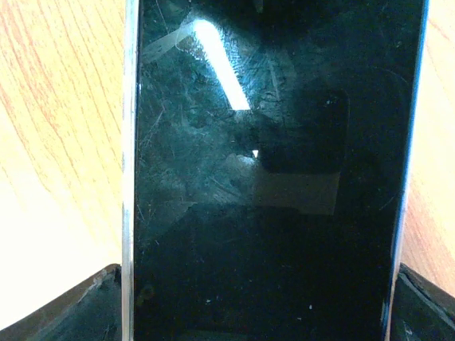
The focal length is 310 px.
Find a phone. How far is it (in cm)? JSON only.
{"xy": [270, 89], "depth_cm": 8.0}
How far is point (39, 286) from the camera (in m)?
0.160
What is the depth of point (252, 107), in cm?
8.0
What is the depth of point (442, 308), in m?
0.065
